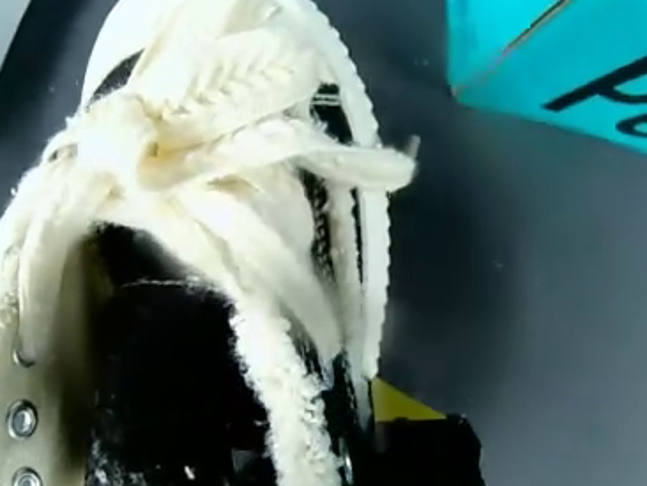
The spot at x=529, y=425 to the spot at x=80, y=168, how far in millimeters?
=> 306
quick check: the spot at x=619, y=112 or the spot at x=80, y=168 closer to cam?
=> spot at x=80, y=168
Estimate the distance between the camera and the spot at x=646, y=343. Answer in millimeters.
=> 229
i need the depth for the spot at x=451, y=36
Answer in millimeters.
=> 208
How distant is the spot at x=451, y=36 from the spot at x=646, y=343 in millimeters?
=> 302
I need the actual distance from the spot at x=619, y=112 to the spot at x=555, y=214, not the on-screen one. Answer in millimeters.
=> 86
